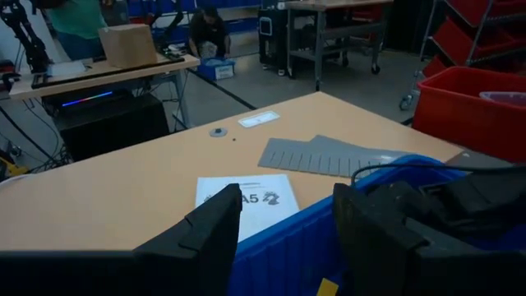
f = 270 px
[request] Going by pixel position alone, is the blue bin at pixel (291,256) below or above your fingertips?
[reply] below
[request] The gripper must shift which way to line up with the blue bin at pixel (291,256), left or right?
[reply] right
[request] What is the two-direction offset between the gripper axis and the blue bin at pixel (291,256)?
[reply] right: 3.0 centimetres, down: 24.0 centimetres
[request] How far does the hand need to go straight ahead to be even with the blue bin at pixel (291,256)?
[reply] 23.5 centimetres
